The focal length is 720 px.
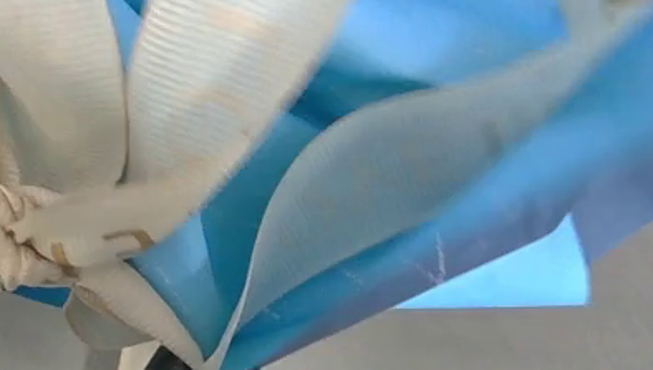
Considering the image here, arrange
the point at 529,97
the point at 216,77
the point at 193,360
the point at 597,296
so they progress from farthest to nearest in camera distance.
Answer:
1. the point at 597,296
2. the point at 529,97
3. the point at 216,77
4. the point at 193,360

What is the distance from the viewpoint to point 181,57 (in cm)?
13.4

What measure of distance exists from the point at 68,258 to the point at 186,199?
0.02 meters

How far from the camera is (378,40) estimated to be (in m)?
0.17

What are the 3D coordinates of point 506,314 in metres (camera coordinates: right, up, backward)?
(0.055, -0.041, -0.233)

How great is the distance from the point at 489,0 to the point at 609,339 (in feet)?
0.42

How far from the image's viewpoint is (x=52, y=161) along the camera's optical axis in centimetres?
12.9

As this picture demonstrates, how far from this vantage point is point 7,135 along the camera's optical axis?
13.1 centimetres

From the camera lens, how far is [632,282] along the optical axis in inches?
9.88

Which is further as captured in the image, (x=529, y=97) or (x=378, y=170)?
(x=529, y=97)

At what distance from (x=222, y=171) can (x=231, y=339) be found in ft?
0.11

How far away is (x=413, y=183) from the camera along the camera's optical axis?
15.0cm

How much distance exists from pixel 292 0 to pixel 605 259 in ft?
0.50

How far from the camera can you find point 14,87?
0.12 metres

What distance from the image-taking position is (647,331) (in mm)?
257

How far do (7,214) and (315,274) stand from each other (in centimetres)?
5.8

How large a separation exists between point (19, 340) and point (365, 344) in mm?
100

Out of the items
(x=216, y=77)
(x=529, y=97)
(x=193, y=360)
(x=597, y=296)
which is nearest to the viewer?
(x=193, y=360)

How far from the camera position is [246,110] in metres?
0.14

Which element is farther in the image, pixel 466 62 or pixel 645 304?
pixel 645 304

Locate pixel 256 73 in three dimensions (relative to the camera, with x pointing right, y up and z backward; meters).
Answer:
(-0.014, 0.021, -0.139)

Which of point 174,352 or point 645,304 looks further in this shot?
point 645,304

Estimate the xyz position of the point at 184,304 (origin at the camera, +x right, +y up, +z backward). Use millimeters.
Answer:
(-25, -21, -122)
